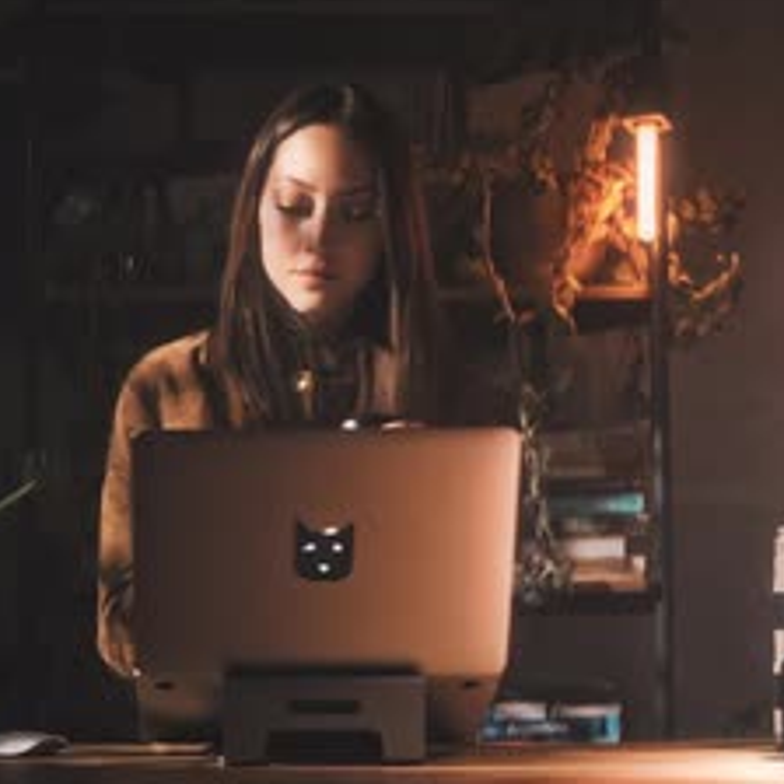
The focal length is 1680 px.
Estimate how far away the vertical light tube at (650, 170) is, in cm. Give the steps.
Endpoints: (643, 113), (657, 243)
True size ≈ 22.9 cm
Size in the image = √((657 - 643)² + (243 - 113)²) = 131 px
Depth = focal length × true size / size in the image = 1680 × 22.9 / 131 = 293.7 cm
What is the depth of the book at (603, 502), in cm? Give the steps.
Endpoints: (548, 504), (646, 504)
True size ≈ 17.3 cm
Size in the image = 646 - 548 = 98 px
Depth = focal length × true size / size in the image = 1680 × 17.3 / 98 = 296.6 cm
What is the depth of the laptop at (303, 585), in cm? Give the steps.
Endpoints: (135, 583), (516, 585)
True size ≈ 34.0 cm
Size in the image = √((516 - 135)² + (585 - 583)²) = 381 px
Depth = focal length × true size / size in the image = 1680 × 34.0 / 381 = 149.9 cm
